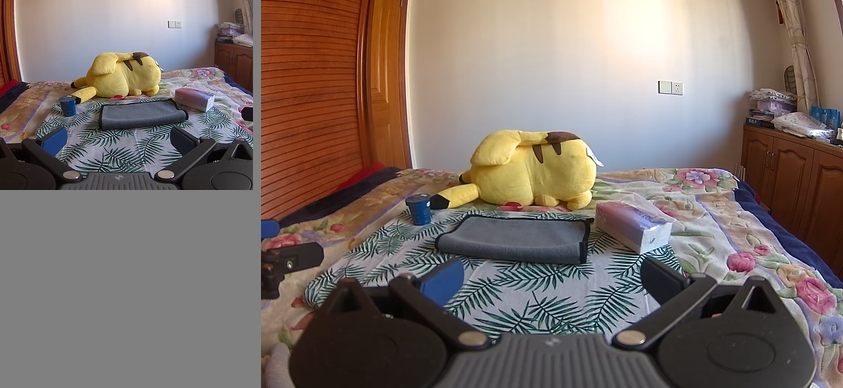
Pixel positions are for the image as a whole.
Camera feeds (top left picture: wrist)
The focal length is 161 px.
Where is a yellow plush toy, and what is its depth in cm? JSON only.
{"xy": [122, 76], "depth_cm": 76.0}
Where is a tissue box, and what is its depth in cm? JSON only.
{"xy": [195, 98], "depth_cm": 55.5}
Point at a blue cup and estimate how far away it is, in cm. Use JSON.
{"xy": [68, 106], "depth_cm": 54.7}
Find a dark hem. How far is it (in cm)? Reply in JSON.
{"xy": [100, 117], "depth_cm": 51.5}
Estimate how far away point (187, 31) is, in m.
1.658
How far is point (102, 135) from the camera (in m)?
0.433
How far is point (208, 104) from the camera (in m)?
0.522
